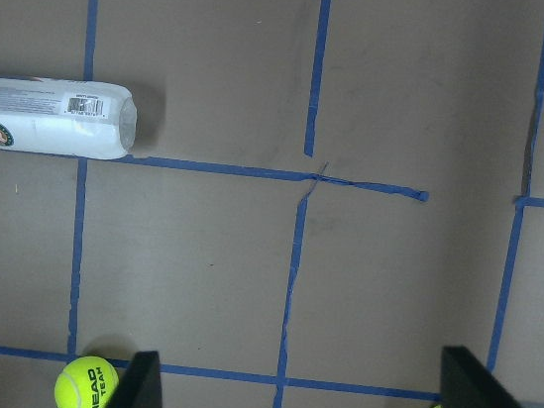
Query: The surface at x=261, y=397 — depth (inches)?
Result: I'd say 21.3in.
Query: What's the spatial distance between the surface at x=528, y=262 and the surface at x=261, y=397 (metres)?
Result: My estimate is 0.340m.
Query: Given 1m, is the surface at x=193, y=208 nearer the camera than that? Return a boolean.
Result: true
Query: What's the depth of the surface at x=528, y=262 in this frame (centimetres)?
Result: It's roughly 52.1cm from the lens.
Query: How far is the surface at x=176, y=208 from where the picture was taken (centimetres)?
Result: Around 50.8cm.
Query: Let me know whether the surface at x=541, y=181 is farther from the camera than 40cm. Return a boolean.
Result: true
